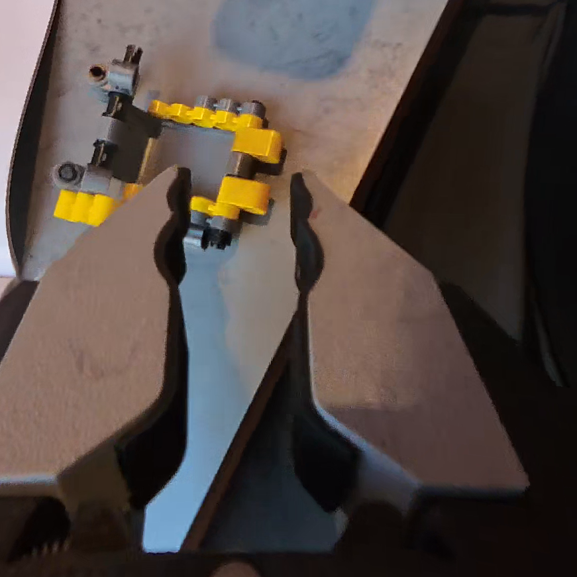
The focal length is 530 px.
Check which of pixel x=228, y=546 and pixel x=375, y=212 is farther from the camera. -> That would be pixel x=375, y=212.
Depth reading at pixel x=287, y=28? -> 16.7 centimetres, roughly.
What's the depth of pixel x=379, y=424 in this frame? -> Pixel x=379, y=424 sits about 7.4 centimetres away.
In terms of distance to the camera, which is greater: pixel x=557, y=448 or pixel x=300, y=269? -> That would be pixel x=300, y=269.
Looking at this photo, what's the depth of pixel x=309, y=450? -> About 7.7 centimetres.
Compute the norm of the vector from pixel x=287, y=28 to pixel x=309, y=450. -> 14.1 centimetres or so.
